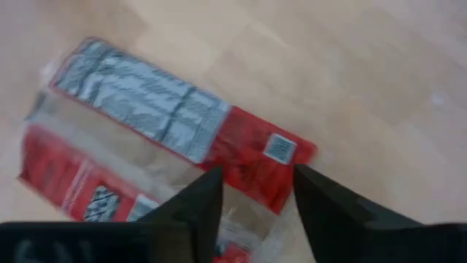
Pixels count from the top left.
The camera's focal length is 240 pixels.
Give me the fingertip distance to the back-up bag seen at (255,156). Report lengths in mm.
about 17 mm
